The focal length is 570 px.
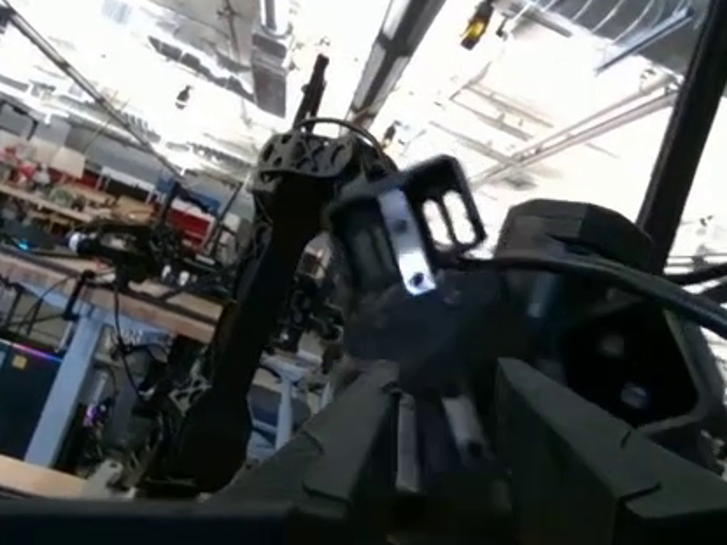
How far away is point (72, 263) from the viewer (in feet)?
6.602

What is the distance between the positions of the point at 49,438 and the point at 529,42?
309.7cm

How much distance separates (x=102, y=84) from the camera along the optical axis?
5.410 metres

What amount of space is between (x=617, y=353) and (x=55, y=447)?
2159 mm

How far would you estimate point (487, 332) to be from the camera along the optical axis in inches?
7.08

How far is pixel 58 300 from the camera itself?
1846 millimetres

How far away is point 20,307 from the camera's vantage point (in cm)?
214.5

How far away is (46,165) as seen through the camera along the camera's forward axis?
4.674 m

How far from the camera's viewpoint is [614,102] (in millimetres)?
3516

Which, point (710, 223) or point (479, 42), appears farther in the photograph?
point (710, 223)

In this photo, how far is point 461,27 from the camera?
3472 millimetres

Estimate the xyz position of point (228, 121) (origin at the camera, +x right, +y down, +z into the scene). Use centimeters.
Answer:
(-123.7, -139.5, 539.1)

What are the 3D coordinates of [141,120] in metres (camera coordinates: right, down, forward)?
(-2.058, -1.418, 5.459)

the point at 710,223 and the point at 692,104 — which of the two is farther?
the point at 710,223

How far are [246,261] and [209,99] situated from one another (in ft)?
17.122

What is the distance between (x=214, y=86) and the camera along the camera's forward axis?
17.312 feet

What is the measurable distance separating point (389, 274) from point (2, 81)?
633.2 centimetres

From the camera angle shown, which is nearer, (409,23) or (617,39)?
(617,39)

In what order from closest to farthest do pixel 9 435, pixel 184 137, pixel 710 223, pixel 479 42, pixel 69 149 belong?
1. pixel 9 435
2. pixel 479 42
3. pixel 710 223
4. pixel 69 149
5. pixel 184 137

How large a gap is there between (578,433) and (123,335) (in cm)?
255.3

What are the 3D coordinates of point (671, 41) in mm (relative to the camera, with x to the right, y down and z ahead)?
(1367, -1025, 2430)

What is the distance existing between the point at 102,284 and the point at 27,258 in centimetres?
27.8

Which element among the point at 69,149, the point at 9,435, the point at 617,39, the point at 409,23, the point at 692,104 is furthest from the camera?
the point at 69,149
